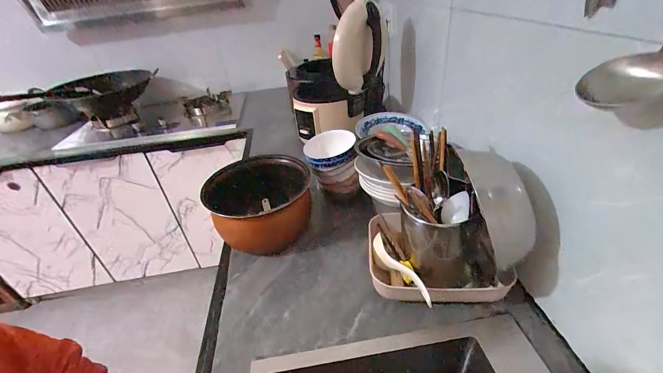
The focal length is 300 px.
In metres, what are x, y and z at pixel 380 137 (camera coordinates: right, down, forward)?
(0.116, -0.116, 0.716)

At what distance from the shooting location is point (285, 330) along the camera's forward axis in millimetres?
511

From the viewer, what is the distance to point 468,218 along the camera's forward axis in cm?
44.0

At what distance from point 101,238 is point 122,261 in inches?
6.23

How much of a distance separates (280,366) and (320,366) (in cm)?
6.2

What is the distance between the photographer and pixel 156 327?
1.399 meters

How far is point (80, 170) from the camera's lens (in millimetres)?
1117

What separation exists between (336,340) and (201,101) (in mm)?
1196

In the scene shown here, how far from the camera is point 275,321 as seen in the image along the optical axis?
1.709ft

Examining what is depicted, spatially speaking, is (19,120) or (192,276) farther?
(192,276)

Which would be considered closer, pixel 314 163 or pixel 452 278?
pixel 452 278

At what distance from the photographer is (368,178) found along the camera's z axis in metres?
0.616

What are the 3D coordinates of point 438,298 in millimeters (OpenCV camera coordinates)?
(173, 182, 492)

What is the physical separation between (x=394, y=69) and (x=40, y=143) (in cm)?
149.2

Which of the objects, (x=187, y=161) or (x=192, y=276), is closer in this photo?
(x=187, y=161)

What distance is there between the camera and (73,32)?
3.777 ft

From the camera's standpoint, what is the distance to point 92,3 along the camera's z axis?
39.55 inches

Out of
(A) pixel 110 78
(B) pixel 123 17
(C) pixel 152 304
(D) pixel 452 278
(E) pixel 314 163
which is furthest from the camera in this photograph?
(C) pixel 152 304

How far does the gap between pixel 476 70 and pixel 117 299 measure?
1.746 m

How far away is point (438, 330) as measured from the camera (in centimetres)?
48.9

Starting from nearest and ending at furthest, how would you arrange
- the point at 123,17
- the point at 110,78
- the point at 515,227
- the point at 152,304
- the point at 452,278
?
1. the point at 515,227
2. the point at 452,278
3. the point at 123,17
4. the point at 110,78
5. the point at 152,304

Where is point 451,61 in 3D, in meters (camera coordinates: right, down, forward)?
(0.298, -0.310, 0.754)

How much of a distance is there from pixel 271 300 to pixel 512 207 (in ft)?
1.384
